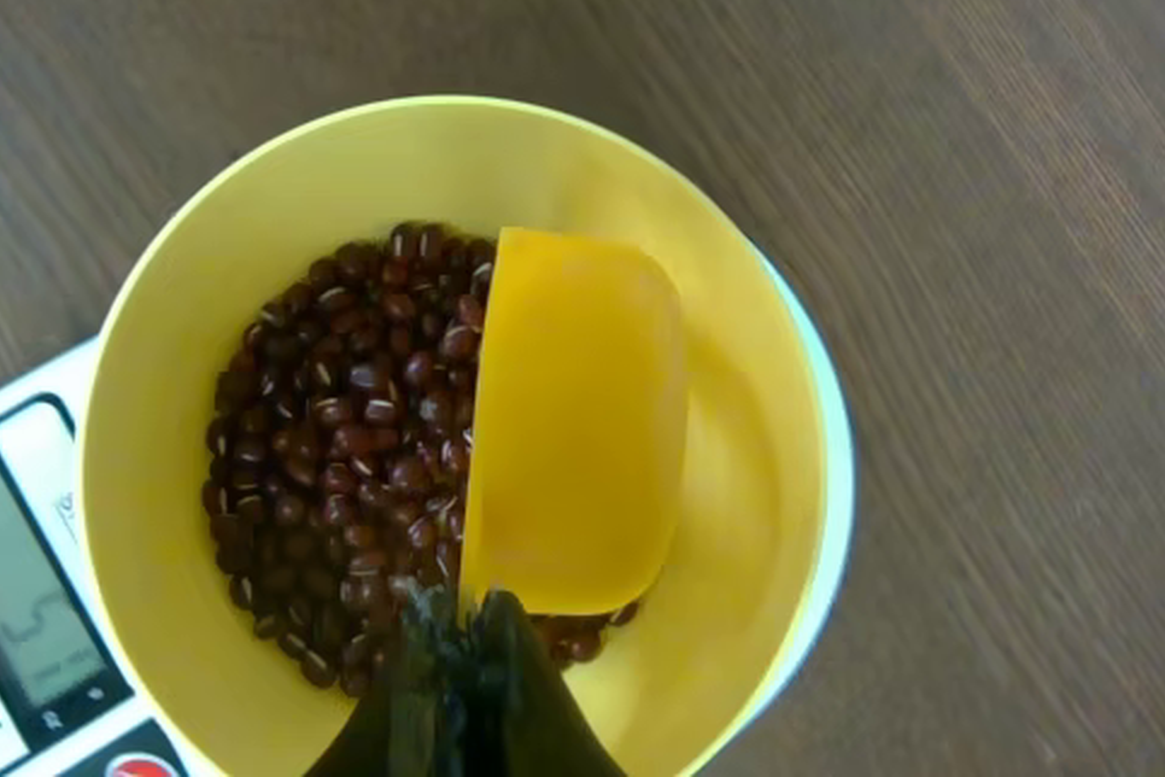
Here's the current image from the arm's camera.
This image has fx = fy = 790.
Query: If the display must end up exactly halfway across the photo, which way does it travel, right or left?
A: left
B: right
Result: B
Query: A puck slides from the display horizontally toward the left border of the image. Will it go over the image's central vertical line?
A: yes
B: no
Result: B
